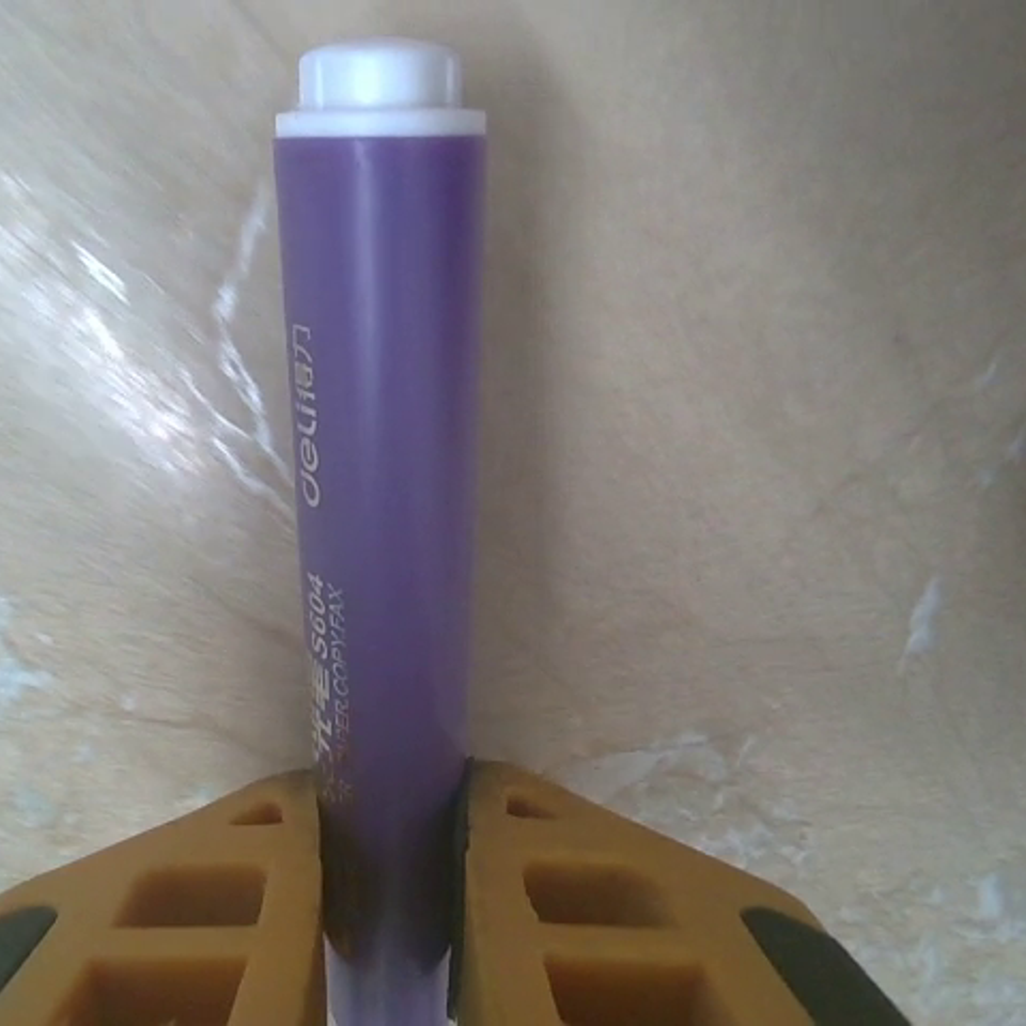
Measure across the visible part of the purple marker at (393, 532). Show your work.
Real size ~ 1.4 cm
Opposite edges: (300, 532), (471, 532)
Size in pixels = 471 - 300 = 171 px
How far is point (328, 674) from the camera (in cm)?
7.5
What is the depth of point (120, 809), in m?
0.10
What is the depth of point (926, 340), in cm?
7.9
